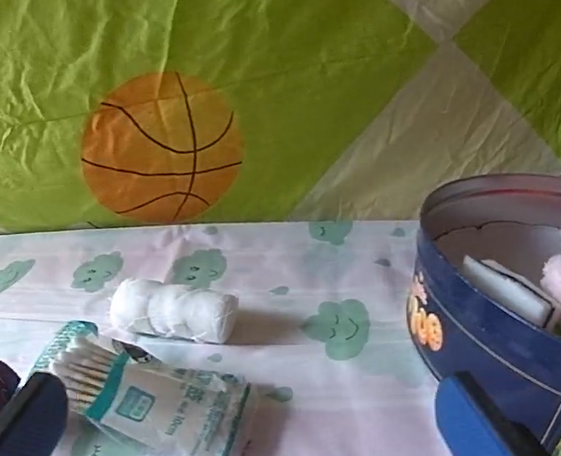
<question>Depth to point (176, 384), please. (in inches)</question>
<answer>8.1 in.</answer>
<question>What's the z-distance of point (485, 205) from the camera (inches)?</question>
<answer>14.3 in.</answer>
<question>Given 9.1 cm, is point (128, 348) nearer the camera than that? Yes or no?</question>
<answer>No.</answer>
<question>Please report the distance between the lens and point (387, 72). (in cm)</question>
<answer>35.7 cm.</answer>
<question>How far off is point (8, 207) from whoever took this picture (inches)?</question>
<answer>15.9 in.</answer>
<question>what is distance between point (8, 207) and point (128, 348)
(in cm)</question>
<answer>28.9 cm.</answer>
